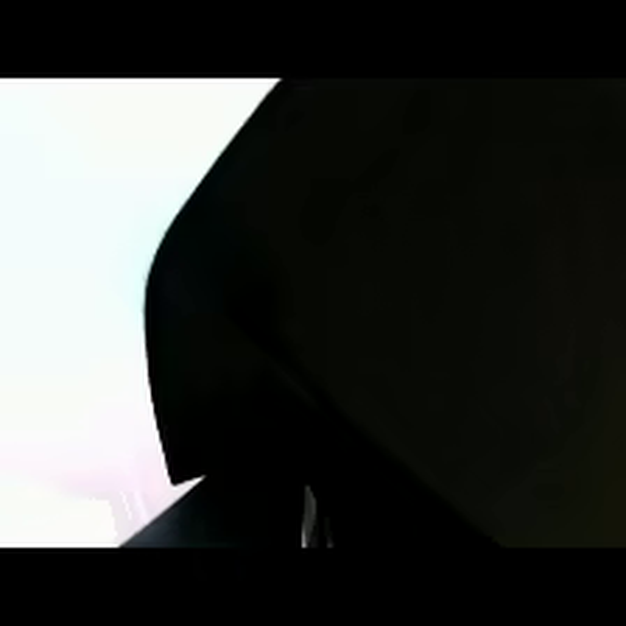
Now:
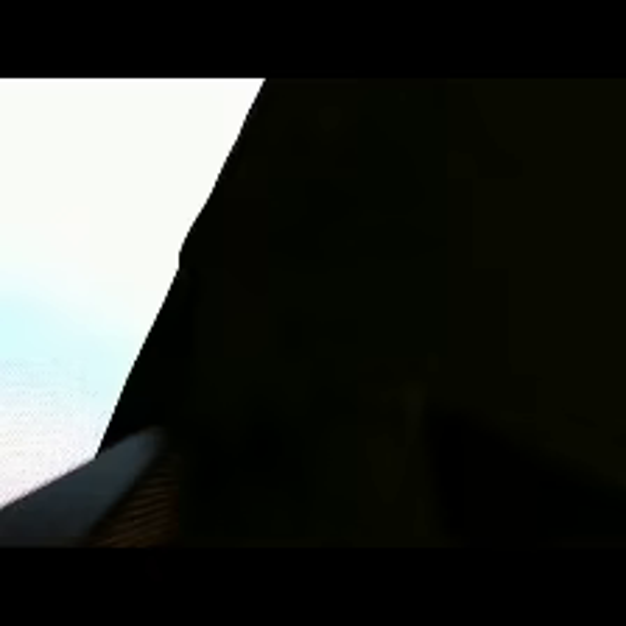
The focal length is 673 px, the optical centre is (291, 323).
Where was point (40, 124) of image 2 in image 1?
out of view
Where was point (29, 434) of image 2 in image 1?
[60, 300]
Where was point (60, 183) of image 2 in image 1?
out of view
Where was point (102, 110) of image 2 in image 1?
out of view
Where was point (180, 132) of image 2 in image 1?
out of view
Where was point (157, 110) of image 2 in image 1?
out of view
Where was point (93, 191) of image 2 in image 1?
out of view
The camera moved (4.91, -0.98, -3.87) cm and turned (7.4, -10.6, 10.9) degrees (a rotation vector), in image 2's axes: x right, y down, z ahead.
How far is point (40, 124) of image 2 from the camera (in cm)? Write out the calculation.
Same point in image 1: out of view, so can't triangulate
Depth by eye ≈ 15.7 cm
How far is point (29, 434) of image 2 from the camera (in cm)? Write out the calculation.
Same point in image 1: (60, 300)
Lens distortion: small
Without the rotation = (60, 300) rotated by (-7.4, 10.6, -10.9) degrees = (198, 417)
Shift in x = 198 − 29 = 169 px
Pixels from centre = 198 − 291 = -93 px
Depth = (focal length × move right − pixels from centre × move ahead) / shift = (673 × 4.91 − (-93) × (-3.87)) / 169 = (3304.43 − 359.91) / 169 = 2944.52 / 169 = 17.4 cm
